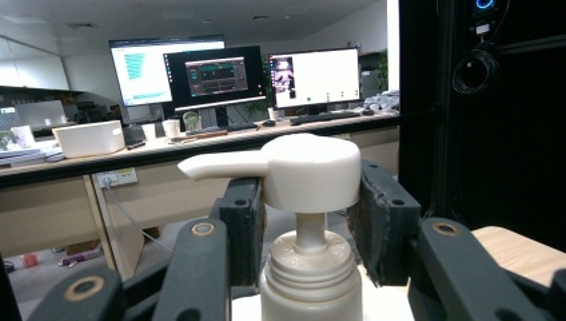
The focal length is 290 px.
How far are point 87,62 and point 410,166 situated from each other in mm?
5927

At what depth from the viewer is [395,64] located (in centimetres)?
256.3

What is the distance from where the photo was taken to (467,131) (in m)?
1.28

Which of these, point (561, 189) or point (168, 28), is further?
point (168, 28)

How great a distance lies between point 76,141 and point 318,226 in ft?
5.29

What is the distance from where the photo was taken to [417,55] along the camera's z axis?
1.27 m

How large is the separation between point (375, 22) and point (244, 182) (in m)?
5.92

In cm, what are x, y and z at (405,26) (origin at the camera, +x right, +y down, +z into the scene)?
(52.5, -58.0, 123.7)

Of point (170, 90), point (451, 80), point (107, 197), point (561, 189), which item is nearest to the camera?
point (561, 189)

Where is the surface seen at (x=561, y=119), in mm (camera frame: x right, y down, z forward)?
(954, -142, 986)

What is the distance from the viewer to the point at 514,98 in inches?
43.20

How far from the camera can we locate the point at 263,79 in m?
1.90

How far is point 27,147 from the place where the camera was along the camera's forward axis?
144.5cm

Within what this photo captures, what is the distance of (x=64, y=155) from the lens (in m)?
1.37

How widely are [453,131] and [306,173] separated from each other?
142.7cm

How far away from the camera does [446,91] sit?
1.25 meters

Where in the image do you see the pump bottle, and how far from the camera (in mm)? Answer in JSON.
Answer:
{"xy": [310, 281], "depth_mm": 89}
